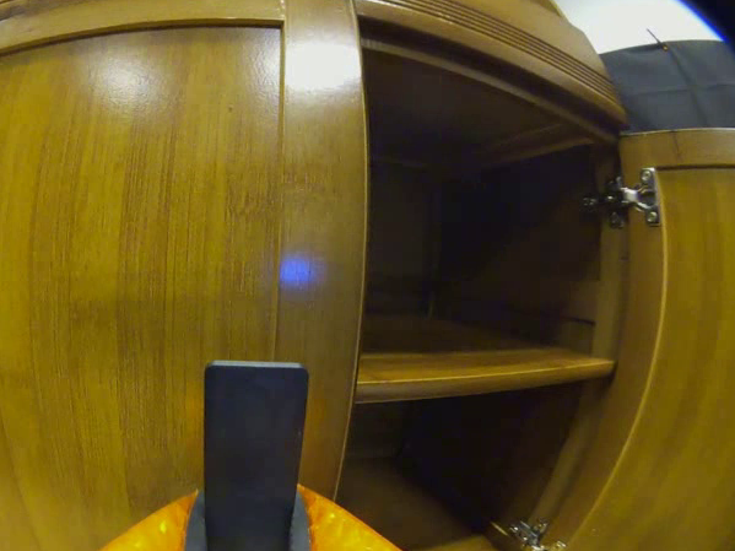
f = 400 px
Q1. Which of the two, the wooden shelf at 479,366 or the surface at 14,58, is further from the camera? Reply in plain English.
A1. The wooden shelf at 479,366 is further.

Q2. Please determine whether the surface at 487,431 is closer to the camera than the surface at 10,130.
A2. nope

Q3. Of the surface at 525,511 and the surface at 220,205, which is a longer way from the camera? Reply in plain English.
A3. The surface at 525,511, it's more distant.

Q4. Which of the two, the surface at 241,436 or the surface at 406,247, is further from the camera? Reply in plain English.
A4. The surface at 406,247 is further.

